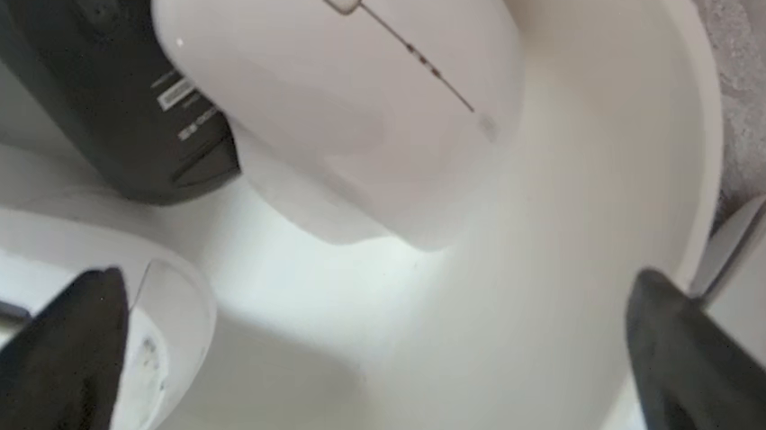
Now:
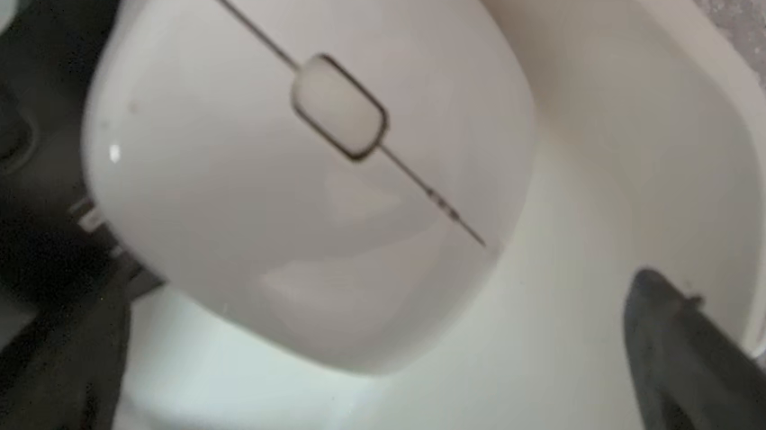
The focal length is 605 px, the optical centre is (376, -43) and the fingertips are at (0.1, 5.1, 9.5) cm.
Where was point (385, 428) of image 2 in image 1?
[424, 344]
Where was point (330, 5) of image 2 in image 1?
out of view
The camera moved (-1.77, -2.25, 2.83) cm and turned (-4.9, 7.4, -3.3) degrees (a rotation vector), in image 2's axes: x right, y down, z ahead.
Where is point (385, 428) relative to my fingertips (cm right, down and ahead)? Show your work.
In image 1: (424, 344)
Lens distortion: small
Without the rotation = (424, 344) rotated by (4.9, -7.4, 3.3) degrees = (325, 275)
Disparity in y = 275 - 428 = -153 px
Pixels from centre = 275 - (-43) = 318 px
Depth = (focal length × move down - pixels from centre × move ahead) / disparity = (605 × (-2.25) - 318 × 2.83) / (-153) = (-1361.25 - 899.94) / (-153) = -2261.19 / (-153) = 14.8 cm
Right of the camera ≈ 0.3 cm
Down from the camera ≈ 10.8 cm
From the fingertips = (right, down, depth) - fingertips = (0.3, 10.8, 14.8) - (0.1, 5.1, 9.5) = (0.2, 5.7, 5.3) cm
Is that point where the fingertips would close? no
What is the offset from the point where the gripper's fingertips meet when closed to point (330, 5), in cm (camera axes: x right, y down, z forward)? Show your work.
In image 1: out of view, so can't triangulate
Depth by eye ≈ 8.0 cm
Right of the camera = (x - centre x) × depth / focal length = (330 - 376) × 8.0 / 605 = -0.6 cm
Down from the camera = (y - centre y) × depth / focal length = (5 - (-43)) × 8.0 / 605 = 0.6 cm
From the fingertips = (right, down, depth) - fingertips = (-0.6, 0.6, 8.0) - (0.1, 5.1, 9.5) = (-0.7, -4.5, -1.5) cm
Is that point where the fingertips would close? no
